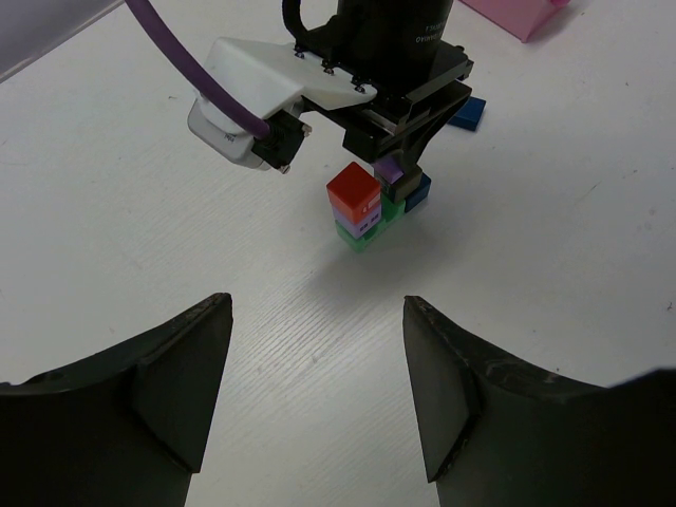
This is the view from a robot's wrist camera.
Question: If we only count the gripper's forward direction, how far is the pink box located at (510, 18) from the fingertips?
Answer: 38.7 cm.

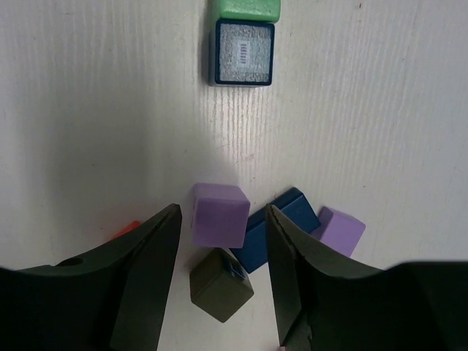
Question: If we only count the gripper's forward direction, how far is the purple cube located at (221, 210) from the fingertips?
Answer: 0.6 cm.

